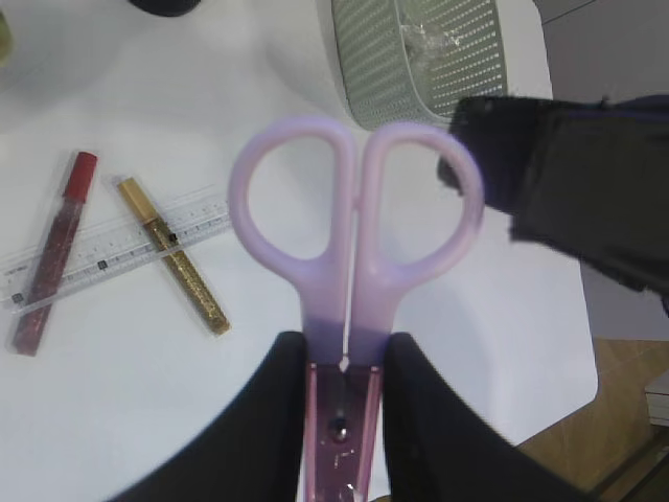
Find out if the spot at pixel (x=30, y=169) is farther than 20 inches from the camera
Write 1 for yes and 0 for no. 0
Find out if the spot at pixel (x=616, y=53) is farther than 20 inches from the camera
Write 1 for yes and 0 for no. 1
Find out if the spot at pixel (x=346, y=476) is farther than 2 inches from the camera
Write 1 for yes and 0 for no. 1
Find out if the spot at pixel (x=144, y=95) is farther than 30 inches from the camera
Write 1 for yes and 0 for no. 0
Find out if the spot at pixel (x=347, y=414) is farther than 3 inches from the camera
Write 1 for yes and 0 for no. 1
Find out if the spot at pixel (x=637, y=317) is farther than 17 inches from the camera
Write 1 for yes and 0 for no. 1
